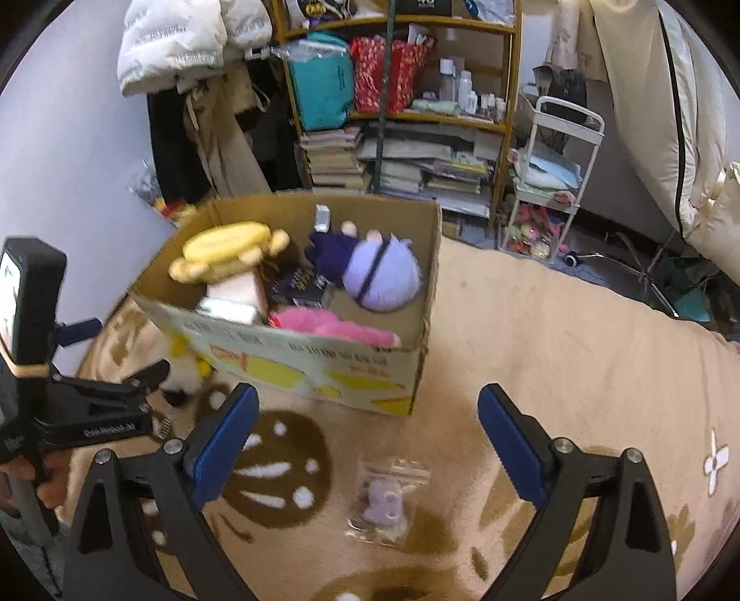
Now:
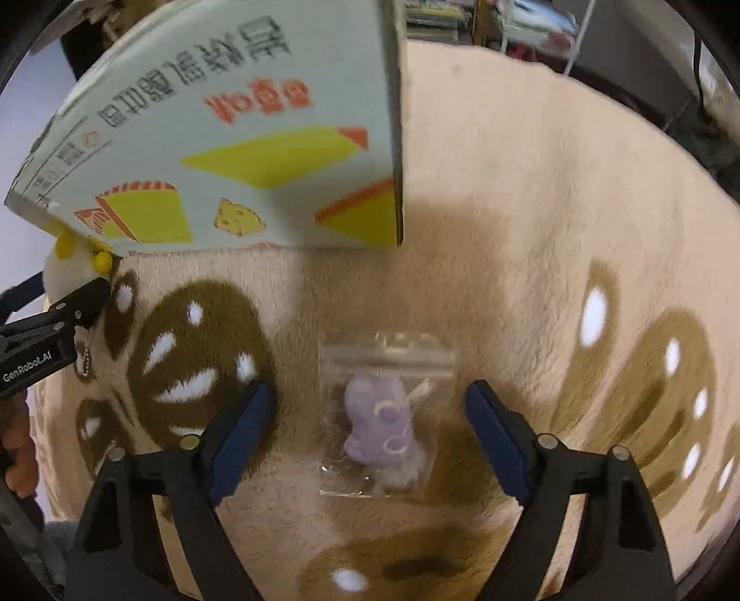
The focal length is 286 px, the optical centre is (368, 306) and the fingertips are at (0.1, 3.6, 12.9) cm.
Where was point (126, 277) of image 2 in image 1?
[221, 386]
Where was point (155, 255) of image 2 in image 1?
[248, 380]
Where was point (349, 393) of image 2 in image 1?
[371, 485]
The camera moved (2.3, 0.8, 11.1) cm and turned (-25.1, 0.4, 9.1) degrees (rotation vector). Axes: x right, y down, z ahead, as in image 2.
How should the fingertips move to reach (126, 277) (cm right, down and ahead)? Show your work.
Match in image 1: (221, 386)
Lens distortion: too large to triangulate
Depth by eye ≈ 13.7 cm
Right of the camera ≈ -15.9 cm
Down from the camera ≈ -1.9 cm
From the fingertips = (right, down, depth) - fingertips = (-15.9, -1.9, 13.7) - (0.1, 3.6, 12.9) = (-16.0, -5.5, 0.8) cm
Would the fingertips close on that exact spot? no
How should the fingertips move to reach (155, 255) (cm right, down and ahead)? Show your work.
Match in image 1: (248, 380)
Lens distortion: too large to triangulate
Depth by eye ≈ 13.6 cm
Right of the camera ≈ -13.0 cm
Down from the camera ≈ -3.1 cm
From the fingertips = (right, down, depth) - fingertips = (-13.0, -3.1, 13.6) - (0.1, 3.6, 12.9) = (-13.1, -6.7, 0.7) cm
Would the fingertips close on that exact spot? no
